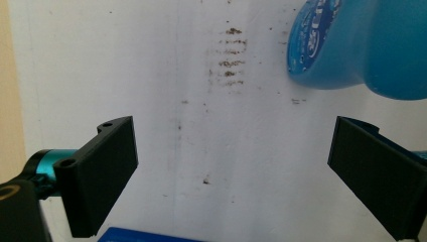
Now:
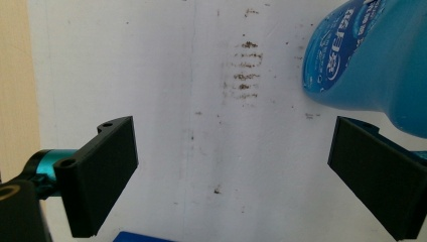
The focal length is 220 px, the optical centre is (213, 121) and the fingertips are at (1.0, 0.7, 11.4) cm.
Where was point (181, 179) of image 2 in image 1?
[170, 171]
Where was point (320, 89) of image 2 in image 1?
[303, 69]
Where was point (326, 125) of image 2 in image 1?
[313, 110]
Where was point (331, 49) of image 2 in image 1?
[311, 27]
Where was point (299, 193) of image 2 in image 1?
[288, 180]
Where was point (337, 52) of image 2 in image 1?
[317, 29]
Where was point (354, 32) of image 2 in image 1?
[331, 5]
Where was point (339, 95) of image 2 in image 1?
[320, 70]
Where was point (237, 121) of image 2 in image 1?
[223, 109]
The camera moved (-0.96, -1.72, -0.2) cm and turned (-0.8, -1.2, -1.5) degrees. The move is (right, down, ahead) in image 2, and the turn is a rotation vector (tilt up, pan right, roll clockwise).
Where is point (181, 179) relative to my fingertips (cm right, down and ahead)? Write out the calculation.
In image 1: (170, 171)
Lens distortion: small, but the point shifts too little to triangulate reliably
Estimated depth ≈ 28.0 cm
Right of the camera = (x − centre x) × depth ÷ focal length = (181 − 213) × 28.0 ÷ 220 = -4.1 cm
Down from the camera = (y − centre y) × depth ÷ focal length = (179 − 121) × 28.0 ÷ 220 = 7.4 cm
Offset = (right, down, depth) − fingertips = (-4.1, 7.4, 28.0) − (1.0, 0.7, 11.4) = (-5.1, 6.7, 16.6) cm
Between the fingers? no
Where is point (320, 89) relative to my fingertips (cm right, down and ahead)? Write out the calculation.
In image 1: (303, 69)
Lens distortion: small
With the camera's turn undone = (303, 69) rotated by (0.8, 1.2, 1.5) degrees = (310, 68)
Disparity in y = 68 − 89 = -21 px
Pixels from centre = 68 − 121 = -53 px
Depth = (focal length × move down − pixels from centre × move ahead) ÷ disparity = (220 × (-1.72) − (-53) × (-0.2)) ÷ (-21) = (-378.4 − 10.6) ÷ (-21) = -389 ÷ (-21) = 18.5 cm
Right of the camera = (x − centre x) × depth ÷ focal length = (320 − 213) × 18.5 ÷ 220 = 9.0 cm
Down from the camera = (y − centre y) × depth ÷ focal length = (89 − 121) × 18.5 ÷ 220 = -2.7 cm
Offset = (right, down, depth) − fingertips = (9.0, -2.7, 18.5) − (1.0, 0.7, 11.4) = (8.0, -3.4, 7.1) cm
Between the fingers? no
